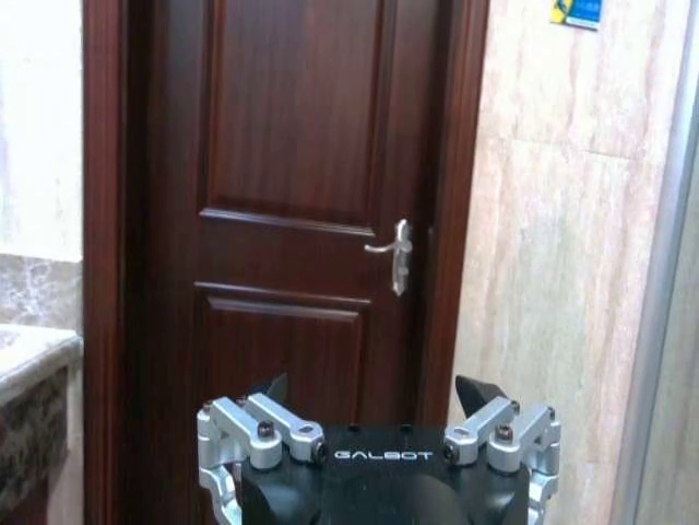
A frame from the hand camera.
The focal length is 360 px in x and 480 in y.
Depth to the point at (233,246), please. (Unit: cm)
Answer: approx. 87.2 cm
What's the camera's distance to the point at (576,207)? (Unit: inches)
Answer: approx. 33.1 in
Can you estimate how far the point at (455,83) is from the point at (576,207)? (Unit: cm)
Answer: approx. 36.7 cm
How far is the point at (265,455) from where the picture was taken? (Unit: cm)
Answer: approx. 12.5 cm
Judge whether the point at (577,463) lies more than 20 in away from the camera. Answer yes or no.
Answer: yes
